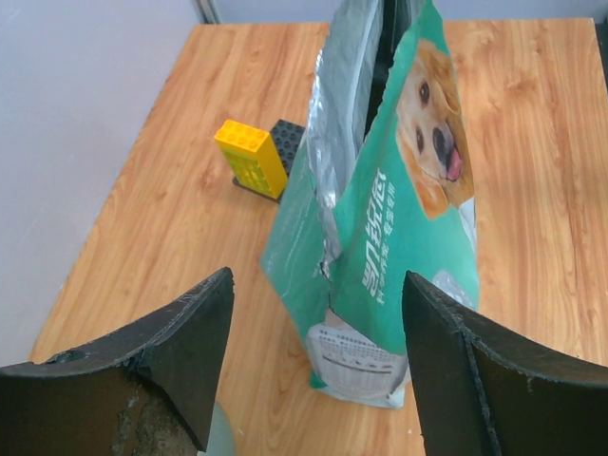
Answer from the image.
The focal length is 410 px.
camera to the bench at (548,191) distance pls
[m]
Roughly 0.503 m from the viewpoint.
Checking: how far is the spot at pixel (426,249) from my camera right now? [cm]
I'd estimate 22.3 cm.
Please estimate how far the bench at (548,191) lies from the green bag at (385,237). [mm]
That's roughly 424 mm.
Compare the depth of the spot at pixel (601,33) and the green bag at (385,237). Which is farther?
That's the spot at pixel (601,33).
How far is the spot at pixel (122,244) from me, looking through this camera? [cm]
Depth: 58.0 cm.
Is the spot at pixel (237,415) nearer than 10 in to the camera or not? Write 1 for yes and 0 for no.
0
